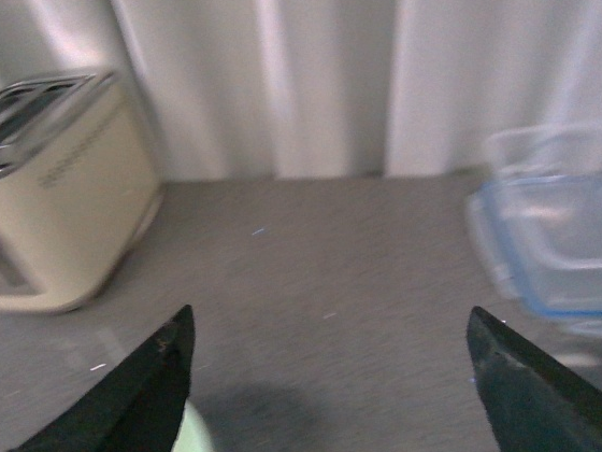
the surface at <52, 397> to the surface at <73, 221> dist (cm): 17
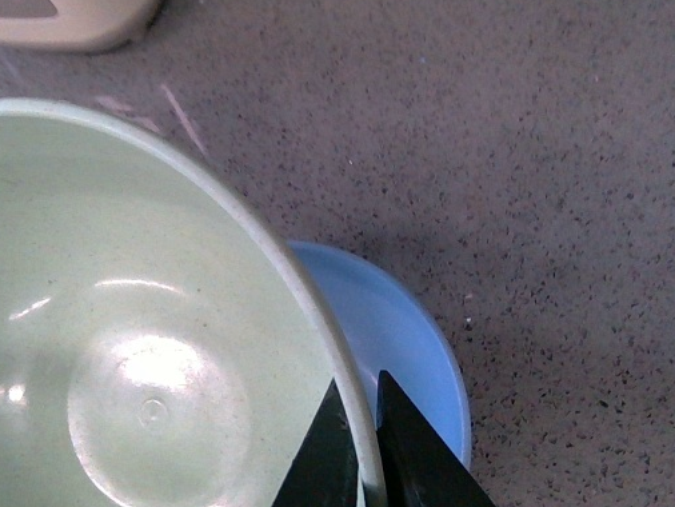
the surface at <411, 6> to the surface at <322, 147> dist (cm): 9
